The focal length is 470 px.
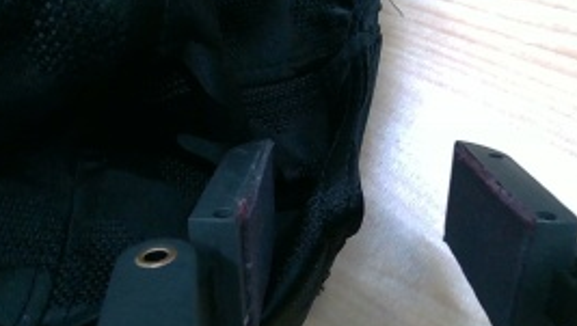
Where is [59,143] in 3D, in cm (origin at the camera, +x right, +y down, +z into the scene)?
(-5.1, -0.4, 10.9)

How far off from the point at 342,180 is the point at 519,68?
0.077 meters

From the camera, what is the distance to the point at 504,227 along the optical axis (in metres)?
0.075

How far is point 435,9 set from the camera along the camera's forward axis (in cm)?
15.7

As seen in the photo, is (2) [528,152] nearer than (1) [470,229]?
No

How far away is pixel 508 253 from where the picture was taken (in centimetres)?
7.4

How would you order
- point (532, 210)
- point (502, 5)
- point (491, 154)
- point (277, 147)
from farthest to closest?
point (502, 5) → point (277, 147) → point (491, 154) → point (532, 210)

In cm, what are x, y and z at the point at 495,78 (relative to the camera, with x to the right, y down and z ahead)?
(6.4, -2.6, 14.1)

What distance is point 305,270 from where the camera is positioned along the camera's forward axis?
0.097 meters

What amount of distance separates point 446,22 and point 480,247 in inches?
3.73

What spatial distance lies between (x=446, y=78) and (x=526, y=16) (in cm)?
3.7

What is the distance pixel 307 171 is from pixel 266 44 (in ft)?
0.120

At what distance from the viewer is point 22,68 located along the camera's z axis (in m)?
0.095

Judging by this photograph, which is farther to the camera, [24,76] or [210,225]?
[24,76]

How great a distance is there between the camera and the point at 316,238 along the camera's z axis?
0.323 feet

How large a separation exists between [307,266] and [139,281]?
4.1 centimetres

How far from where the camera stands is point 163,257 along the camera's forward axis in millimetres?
71

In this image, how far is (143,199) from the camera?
11.1 centimetres

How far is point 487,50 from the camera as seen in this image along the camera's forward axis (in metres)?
0.146

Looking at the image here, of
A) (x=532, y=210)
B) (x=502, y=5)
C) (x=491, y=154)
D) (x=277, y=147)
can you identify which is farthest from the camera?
(x=502, y=5)

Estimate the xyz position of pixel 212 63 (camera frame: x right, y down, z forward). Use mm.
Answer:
(-15, -20, 98)

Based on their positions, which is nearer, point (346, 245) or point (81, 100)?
point (81, 100)

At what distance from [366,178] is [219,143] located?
0.047 m
